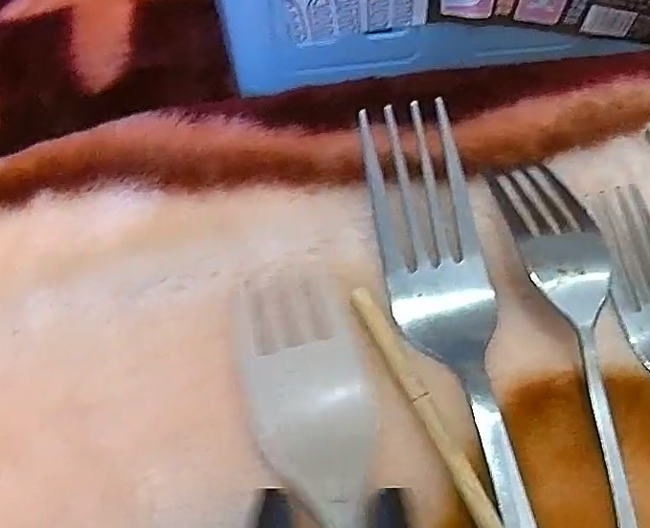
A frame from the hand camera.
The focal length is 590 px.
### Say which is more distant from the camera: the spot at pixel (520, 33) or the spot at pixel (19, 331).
The spot at pixel (520, 33)

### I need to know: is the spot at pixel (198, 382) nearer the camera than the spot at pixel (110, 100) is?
Yes

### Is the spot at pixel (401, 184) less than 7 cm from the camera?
No

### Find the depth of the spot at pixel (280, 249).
14.7 cm

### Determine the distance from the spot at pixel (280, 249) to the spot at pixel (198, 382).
3.9 cm

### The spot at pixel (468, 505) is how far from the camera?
11.5 cm

